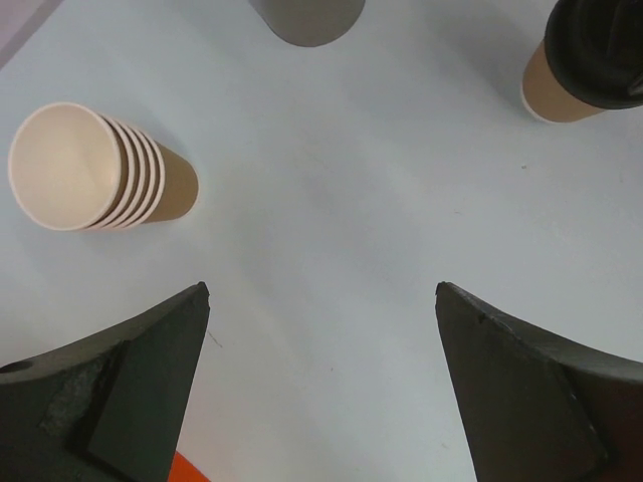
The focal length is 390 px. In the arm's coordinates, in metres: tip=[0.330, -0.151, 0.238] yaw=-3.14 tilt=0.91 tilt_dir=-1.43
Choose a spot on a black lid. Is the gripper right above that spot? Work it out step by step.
Black lid: pixel (593, 35)
Where the gripper would land: (365, 266)
Offset right in the picture ~ 0.145 m
Offset up in the picture ~ 0.142 m
Picture right, in the arm's axes = (cos(yaw), sin(yaw)) = (cos(-3.14), sin(-3.14)) = (-1.000, -0.002)
Picture up, in the arm's axes = (-sin(yaw), cos(yaw)) = (0.002, -1.000)
Move = offset right * picture right + offset up * picture up = 0.145 * (-1.000, -0.002) + 0.142 * (0.002, -1.000) = (-0.145, -0.142) m
New position = tip + move = (0.330, -0.151) + (-0.145, -0.142) = (0.185, -0.293) m
Length of the move = sqrt((-0.145)**2 + (-0.142)**2) = 0.203 m
Lined up (within 0.02 m)? 0.203 >= 0.02, so no
